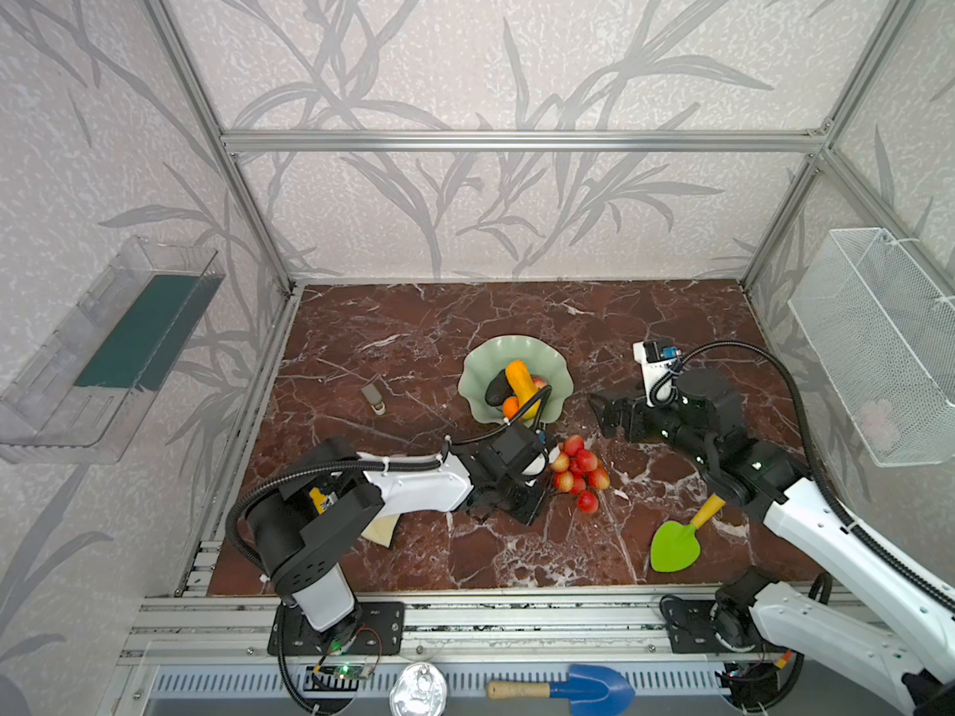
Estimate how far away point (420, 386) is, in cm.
104.4
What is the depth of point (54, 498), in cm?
63.1
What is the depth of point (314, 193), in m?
1.074
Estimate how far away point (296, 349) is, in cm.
111.0
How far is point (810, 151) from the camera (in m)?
0.978
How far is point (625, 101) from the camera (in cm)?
93.3
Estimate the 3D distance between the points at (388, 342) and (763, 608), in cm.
84.1
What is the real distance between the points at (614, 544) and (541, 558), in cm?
13.0
